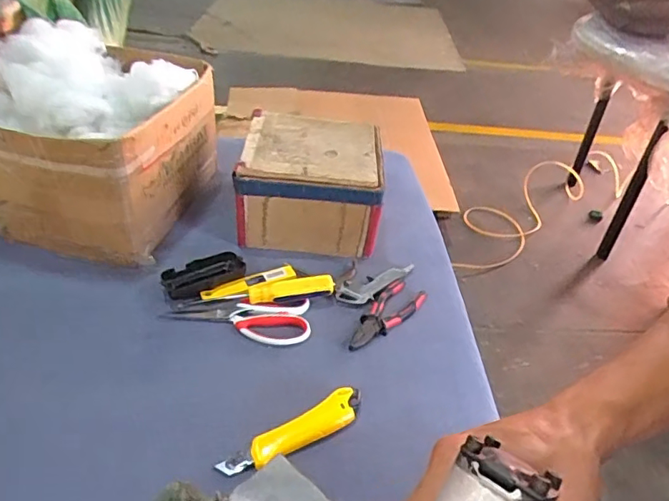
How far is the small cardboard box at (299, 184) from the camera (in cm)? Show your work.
Edges: (233, 184), (384, 184)
Actual size across the line of sight ≈ 24.2 cm
Apparent size = 384 − 233 = 151 px
Focal length ≈ 530 px
Depth = focal length × actual size ÷ apparent size = 530 × 24.2 ÷ 151 = 84.9 cm
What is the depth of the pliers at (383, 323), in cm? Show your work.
Edges: (353, 351), (421, 291)
Actual size across the line of sight ≈ 12.2 cm
Apparent size = √((421 − 353)² + (351 − 291)²) = 91 px
Depth = focal length × actual size ÷ apparent size = 530 × 12.2 ÷ 91 = 71.1 cm
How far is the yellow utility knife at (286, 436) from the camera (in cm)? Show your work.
Edges: (224, 475), (360, 394)
Actual size across the line of sight ≈ 16.6 cm
Apparent size = √((360 − 224)² + (475 − 394)²) = 158 px
Depth = focal length × actual size ÷ apparent size = 530 × 16.6 ÷ 158 = 55.7 cm
